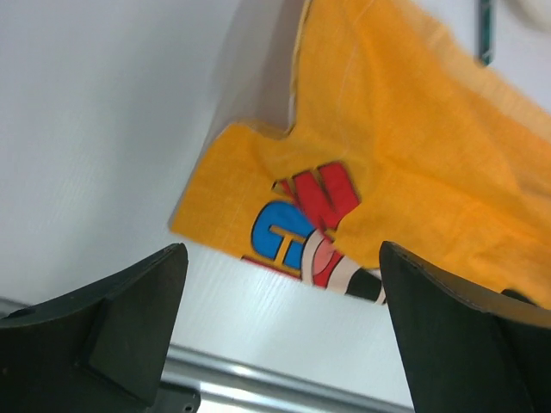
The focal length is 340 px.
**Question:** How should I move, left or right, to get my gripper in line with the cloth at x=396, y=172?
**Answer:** Right.

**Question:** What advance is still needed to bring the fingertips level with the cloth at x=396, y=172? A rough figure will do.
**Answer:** 17 cm.

